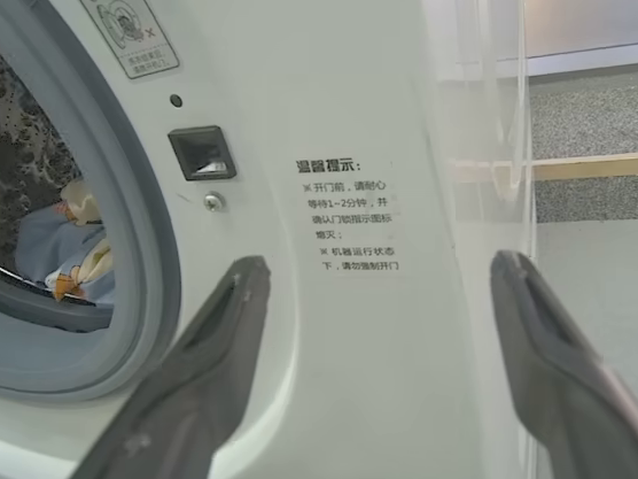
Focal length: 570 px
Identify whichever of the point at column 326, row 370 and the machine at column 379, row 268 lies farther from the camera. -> The point at column 326, row 370
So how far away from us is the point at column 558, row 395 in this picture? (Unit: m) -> 0.073 m
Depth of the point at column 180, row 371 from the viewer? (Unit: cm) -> 8.2 cm
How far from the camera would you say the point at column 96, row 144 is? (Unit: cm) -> 24.1 cm
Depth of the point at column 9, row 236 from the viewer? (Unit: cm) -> 50.9 cm
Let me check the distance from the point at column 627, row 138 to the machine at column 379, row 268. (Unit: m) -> 0.823 m
